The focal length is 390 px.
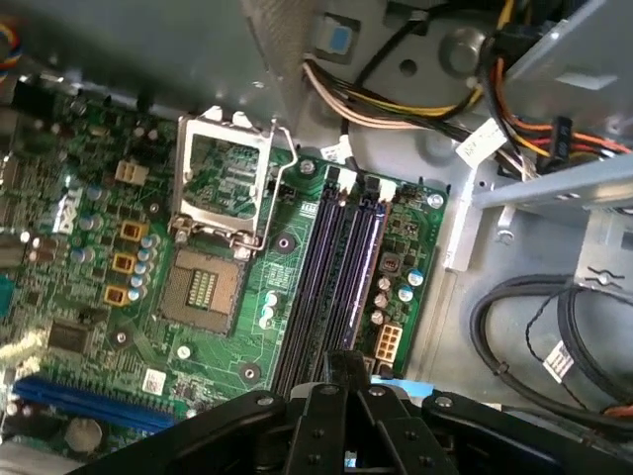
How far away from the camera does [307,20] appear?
18.0 cm

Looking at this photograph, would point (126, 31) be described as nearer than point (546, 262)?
Yes

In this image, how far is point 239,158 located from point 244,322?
90 mm

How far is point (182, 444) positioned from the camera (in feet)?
0.279

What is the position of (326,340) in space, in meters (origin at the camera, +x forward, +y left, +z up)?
(0.209, -0.005, -0.053)

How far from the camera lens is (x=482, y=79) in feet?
0.564

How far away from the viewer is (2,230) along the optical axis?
0.700ft

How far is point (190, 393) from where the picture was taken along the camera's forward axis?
0.713 feet

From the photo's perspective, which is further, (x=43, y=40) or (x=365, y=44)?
(x=365, y=44)

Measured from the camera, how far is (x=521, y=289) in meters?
0.215

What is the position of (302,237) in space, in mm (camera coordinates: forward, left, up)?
(215, 8, 3)

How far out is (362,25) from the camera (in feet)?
0.725

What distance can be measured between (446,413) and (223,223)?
146mm

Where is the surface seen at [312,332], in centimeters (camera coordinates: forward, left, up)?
(21.0, 0.3, -4.9)

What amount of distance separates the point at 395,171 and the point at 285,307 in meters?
0.098

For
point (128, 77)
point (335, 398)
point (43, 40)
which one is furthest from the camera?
point (128, 77)

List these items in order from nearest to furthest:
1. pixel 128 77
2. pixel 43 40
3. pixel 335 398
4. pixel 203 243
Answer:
pixel 335 398
pixel 43 40
pixel 128 77
pixel 203 243

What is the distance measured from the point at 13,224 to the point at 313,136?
0.175 meters

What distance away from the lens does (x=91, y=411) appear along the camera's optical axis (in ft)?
0.694

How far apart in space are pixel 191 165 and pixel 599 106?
0.195 meters

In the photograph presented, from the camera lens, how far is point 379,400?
10.9 centimetres

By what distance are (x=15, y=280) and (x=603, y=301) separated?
335 mm

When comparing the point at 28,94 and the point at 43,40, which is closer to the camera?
the point at 43,40
